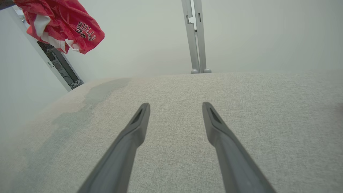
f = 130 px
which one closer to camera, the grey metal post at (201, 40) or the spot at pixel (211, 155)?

The spot at pixel (211, 155).

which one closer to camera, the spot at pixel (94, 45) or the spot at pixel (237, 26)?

The spot at pixel (94, 45).

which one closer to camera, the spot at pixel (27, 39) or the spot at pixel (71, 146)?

The spot at pixel (71, 146).

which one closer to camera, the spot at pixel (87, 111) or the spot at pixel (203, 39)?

The spot at pixel (87, 111).

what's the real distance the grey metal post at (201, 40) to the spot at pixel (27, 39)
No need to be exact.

Around 0.92 m.

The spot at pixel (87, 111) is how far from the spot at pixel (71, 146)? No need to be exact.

Around 0.12 m.

